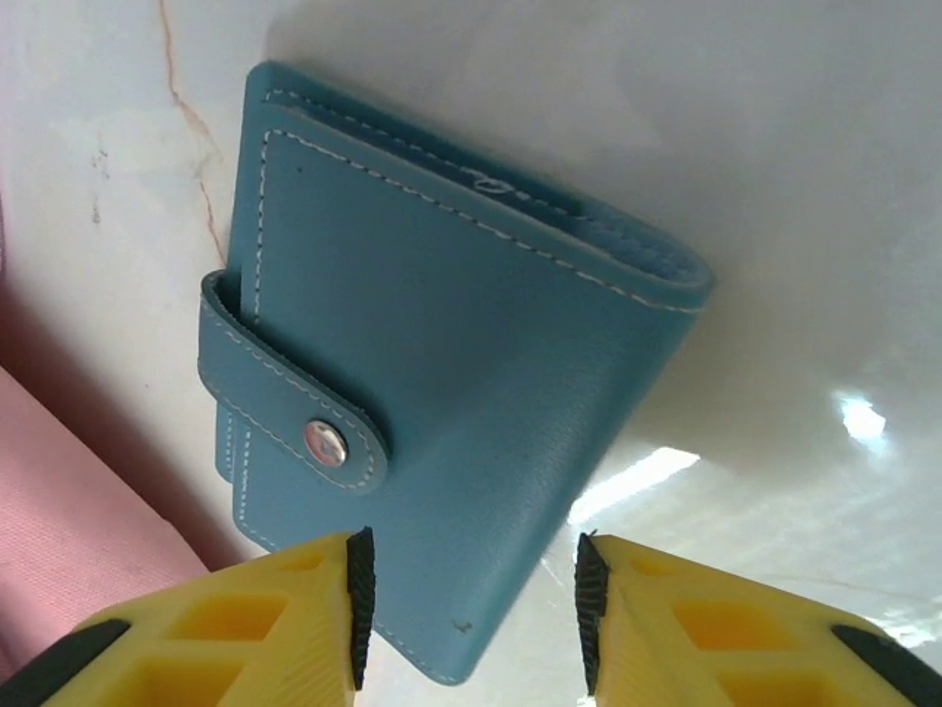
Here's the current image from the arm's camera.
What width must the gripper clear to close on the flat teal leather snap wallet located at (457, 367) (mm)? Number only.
71
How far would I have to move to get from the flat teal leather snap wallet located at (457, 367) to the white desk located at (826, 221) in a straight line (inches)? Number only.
2.2
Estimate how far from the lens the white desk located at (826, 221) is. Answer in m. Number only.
0.077
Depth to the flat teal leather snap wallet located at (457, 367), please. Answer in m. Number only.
0.088
